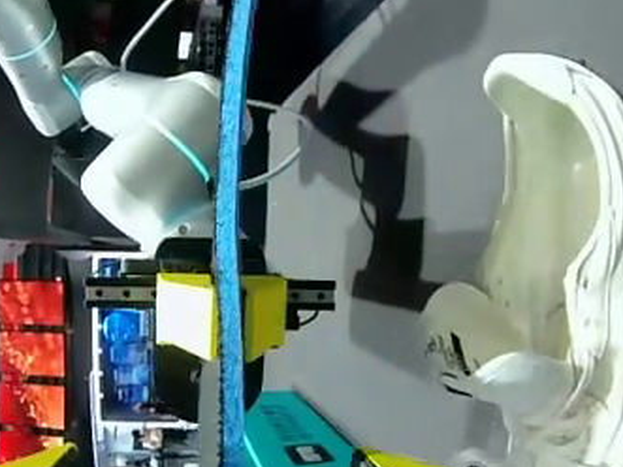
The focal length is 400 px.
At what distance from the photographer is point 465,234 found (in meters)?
0.355

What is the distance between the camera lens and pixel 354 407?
0.504 metres

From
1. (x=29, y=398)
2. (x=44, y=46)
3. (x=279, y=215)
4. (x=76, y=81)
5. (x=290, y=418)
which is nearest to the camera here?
(x=44, y=46)

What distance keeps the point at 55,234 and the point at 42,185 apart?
0.334 meters

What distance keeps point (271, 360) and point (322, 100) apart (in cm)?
56.5

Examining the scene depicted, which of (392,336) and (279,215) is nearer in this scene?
(392,336)

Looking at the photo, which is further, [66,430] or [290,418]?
[66,430]

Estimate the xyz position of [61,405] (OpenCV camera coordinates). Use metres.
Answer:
(-3.752, 2.524, 4.744)

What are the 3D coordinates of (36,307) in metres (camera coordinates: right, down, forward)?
(-4.051, 0.974, 4.833)

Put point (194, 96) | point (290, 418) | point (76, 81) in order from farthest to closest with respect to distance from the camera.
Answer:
1. point (290, 418)
2. point (76, 81)
3. point (194, 96)

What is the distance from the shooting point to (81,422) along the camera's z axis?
4.816 meters

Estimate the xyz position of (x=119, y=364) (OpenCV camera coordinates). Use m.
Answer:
(-2.773, 1.859, 5.081)

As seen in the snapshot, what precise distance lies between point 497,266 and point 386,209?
0.975 ft

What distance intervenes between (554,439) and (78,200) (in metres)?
2.686

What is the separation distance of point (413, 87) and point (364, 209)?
0.596 feet

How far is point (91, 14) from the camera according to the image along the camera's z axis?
7.556 feet

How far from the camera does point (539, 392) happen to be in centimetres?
13.1

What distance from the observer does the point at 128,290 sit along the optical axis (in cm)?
19.0

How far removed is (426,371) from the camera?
38.3 cm

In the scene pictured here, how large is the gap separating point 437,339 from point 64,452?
14.4cm

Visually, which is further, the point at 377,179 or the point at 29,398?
the point at 29,398

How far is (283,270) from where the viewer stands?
84.2cm

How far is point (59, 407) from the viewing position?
4724mm
